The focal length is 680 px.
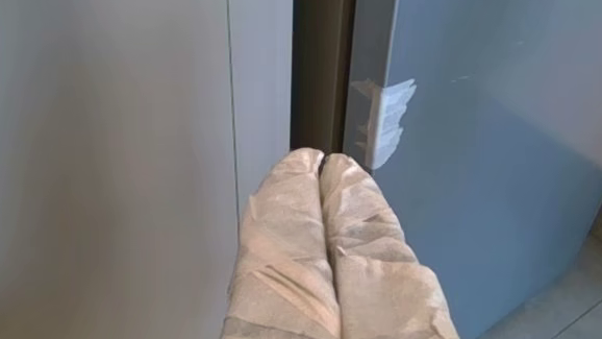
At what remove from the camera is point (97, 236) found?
59.0 centimetres

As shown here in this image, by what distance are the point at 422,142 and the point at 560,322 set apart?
73.7cm

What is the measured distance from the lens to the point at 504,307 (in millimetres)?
1203

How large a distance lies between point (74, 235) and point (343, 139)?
28.0 cm

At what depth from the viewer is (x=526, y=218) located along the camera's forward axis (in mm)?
1026

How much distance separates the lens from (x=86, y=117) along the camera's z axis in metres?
0.514

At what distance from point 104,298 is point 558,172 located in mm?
672

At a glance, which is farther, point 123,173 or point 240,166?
point 240,166

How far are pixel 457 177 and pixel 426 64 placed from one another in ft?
0.684

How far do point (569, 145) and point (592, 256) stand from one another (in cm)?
51.8

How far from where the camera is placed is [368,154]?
0.665m

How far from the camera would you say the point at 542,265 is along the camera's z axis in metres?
1.208

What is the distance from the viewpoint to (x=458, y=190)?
2.708 feet

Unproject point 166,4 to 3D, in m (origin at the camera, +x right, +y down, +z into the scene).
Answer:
(-0.101, -0.121, 0.508)

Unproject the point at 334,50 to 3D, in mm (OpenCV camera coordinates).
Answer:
(29, -108, 639)

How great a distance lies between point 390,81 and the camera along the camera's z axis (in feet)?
2.004

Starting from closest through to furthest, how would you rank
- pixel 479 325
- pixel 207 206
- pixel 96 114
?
pixel 96 114 → pixel 207 206 → pixel 479 325

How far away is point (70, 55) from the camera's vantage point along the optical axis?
475 millimetres

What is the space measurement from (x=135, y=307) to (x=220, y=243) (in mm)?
110

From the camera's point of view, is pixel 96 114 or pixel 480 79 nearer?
pixel 96 114

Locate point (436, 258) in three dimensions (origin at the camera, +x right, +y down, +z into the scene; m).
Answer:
(0.175, 0.116, 0.900)

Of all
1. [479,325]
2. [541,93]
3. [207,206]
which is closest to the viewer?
[207,206]

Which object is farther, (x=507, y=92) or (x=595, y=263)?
(x=595, y=263)
